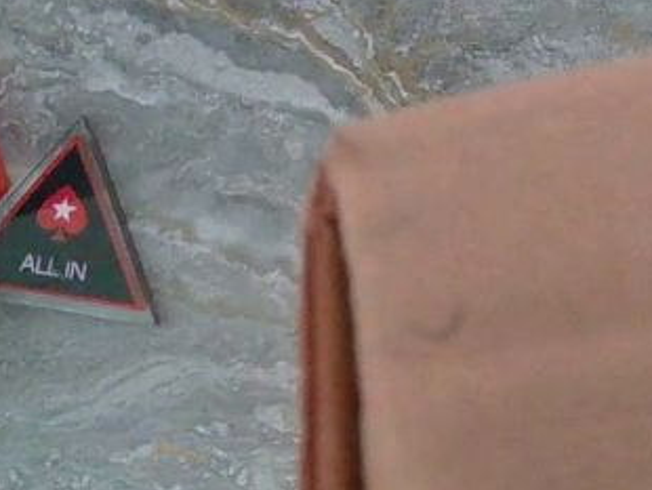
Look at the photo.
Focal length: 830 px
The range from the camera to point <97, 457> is twenty-seven centimetres.
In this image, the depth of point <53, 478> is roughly twenty-seven centimetres.
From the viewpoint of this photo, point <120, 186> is twenty-eight centimetres away.
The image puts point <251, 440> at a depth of twenty-seven centimetres.
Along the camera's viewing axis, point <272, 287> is twenty-seven centimetres out.
